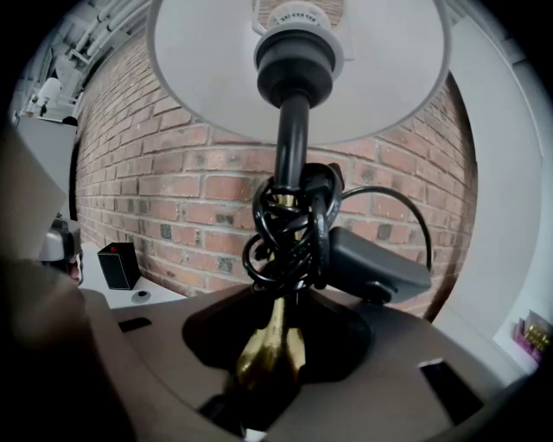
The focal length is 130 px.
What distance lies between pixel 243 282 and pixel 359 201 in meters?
0.315

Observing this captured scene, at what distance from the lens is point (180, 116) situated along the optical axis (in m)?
0.226

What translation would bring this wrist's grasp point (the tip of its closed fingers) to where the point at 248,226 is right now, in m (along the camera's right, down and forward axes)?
(-0.055, -0.043, 0.159)

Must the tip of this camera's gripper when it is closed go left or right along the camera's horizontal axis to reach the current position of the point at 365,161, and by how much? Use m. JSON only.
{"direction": "right", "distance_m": 0.188}

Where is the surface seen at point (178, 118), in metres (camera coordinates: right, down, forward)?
(-0.250, -0.259, 0.228)

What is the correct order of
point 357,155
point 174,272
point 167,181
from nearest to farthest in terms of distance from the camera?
point 357,155, point 167,181, point 174,272

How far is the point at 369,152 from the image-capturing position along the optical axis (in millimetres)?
225

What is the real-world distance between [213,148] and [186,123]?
0.382ft

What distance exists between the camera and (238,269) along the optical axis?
285 mm

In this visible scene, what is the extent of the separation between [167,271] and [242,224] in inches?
11.45

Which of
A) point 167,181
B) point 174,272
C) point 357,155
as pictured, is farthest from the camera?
point 174,272

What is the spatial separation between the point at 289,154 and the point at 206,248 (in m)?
0.289

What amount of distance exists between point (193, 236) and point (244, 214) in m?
0.140

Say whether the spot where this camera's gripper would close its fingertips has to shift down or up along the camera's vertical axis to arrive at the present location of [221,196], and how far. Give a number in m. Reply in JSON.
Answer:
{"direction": "up", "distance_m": 0.106}

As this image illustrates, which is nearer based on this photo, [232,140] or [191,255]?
[232,140]

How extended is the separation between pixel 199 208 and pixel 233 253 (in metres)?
0.127

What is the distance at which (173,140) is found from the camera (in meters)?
0.238

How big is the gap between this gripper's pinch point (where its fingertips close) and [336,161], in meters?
0.248

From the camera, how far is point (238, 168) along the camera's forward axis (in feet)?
0.808

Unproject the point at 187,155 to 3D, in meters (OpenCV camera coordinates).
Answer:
(-0.206, -0.151, 0.245)

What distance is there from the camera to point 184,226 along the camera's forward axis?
0.274 m

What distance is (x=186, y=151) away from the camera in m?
0.243

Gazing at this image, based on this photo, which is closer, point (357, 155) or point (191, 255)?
point (357, 155)

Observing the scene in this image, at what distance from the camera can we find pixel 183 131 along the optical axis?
0.768 feet

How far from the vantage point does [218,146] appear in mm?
239

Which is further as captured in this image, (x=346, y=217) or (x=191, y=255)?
(x=191, y=255)

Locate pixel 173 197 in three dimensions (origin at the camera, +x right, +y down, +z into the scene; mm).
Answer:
(-254, -60, 264)
